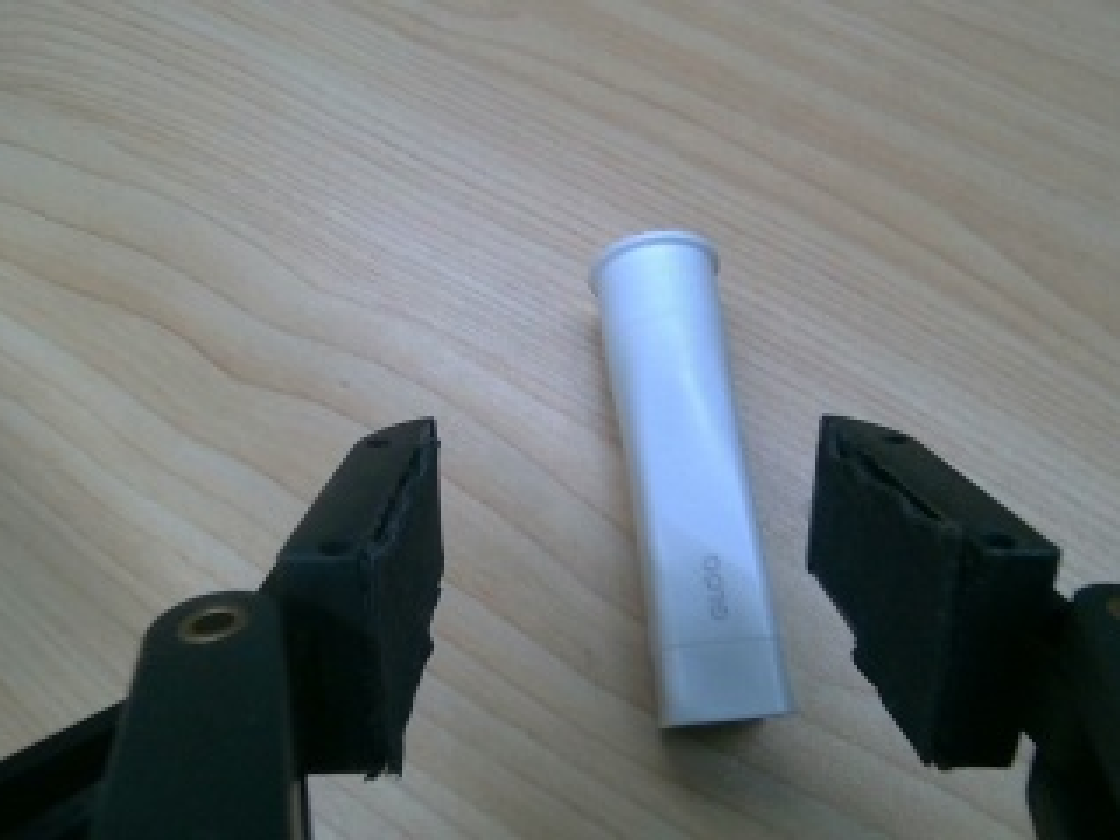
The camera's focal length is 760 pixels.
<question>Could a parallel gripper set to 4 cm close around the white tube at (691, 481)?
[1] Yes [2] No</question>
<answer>[1]</answer>
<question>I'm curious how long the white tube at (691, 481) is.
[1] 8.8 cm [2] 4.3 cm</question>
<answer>[1]</answer>
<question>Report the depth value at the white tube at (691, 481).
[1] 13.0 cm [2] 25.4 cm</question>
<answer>[1]</answer>
